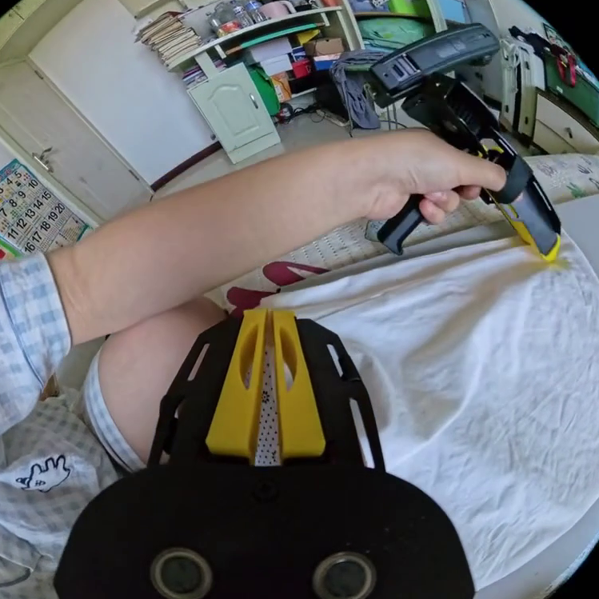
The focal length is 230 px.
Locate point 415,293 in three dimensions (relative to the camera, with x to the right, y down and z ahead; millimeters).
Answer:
(139, -9, 257)

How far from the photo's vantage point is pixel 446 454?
0.165 m

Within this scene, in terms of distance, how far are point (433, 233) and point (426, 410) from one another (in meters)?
0.258

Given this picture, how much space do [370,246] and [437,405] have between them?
0.778 feet

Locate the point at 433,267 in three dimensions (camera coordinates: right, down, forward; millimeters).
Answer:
(180, -45, 280)

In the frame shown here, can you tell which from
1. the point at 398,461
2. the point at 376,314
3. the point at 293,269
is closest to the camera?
the point at 398,461

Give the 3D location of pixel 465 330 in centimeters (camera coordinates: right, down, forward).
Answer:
(18.5, 3.0, 21.8)

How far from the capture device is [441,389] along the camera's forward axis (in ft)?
0.648

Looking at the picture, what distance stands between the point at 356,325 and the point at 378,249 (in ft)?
0.481

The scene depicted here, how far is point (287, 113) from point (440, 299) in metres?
3.030

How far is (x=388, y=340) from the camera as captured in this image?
236 millimetres

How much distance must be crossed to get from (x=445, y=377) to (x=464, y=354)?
0.111ft

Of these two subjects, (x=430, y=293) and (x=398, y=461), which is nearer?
(x=398, y=461)

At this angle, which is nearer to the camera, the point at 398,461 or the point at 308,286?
the point at 398,461

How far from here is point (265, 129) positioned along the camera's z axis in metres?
1.857

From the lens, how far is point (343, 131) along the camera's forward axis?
1822 mm

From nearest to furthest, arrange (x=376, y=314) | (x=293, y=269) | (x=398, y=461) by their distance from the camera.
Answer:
(x=398, y=461), (x=376, y=314), (x=293, y=269)

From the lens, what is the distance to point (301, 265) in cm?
36.6

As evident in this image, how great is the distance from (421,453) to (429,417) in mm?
37

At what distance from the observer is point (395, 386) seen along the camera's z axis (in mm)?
212

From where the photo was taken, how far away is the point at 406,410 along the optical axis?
198 mm

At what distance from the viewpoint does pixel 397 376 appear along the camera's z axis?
21.7cm

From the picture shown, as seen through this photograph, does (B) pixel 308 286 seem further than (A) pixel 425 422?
Yes
